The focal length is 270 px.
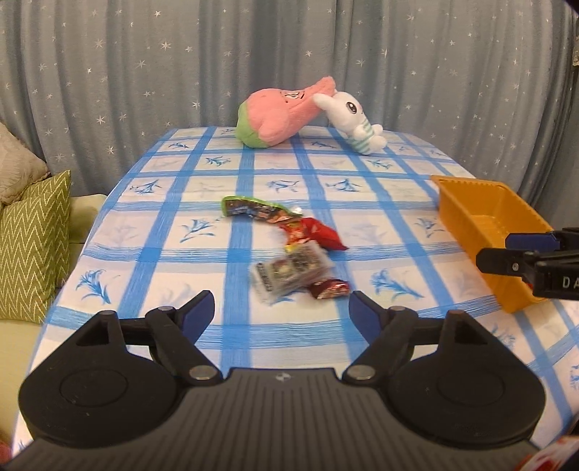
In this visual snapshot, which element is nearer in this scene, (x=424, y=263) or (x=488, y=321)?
(x=488, y=321)

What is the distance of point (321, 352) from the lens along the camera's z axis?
22.2 centimetres

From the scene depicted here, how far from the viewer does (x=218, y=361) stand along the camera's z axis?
0.210m

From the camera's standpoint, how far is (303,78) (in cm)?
67.0

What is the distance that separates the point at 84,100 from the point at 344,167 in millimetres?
839

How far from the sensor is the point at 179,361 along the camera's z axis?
0.063 metres

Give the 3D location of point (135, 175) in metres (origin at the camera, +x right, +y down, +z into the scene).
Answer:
(-0.290, -0.107, 0.470)

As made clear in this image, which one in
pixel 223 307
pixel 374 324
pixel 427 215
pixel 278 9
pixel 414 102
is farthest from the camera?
pixel 414 102

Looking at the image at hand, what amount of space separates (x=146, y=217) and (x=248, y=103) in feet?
1.119

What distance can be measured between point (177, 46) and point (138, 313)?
72.2cm

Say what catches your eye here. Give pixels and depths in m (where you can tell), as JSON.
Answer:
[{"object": "pink plush", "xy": [279, 114], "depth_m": 0.518}, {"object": "table", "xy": [168, 284], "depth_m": 0.274}, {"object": "small dark red packet", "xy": [329, 289], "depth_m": 0.261}, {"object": "white rabbit plush", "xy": [356, 120], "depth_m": 0.530}, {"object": "green-edged packet", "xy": [250, 208], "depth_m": 0.361}, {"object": "clear packet", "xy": [290, 274]}]

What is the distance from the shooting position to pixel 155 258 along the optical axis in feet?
0.996

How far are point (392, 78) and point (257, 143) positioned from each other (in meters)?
0.552

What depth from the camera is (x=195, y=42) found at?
1.965 ft

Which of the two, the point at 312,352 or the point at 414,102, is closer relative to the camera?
the point at 312,352

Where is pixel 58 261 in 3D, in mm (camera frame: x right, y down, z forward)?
(-667, 96, 595)

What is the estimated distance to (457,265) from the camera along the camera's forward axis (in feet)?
1.026

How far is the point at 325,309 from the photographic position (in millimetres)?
261
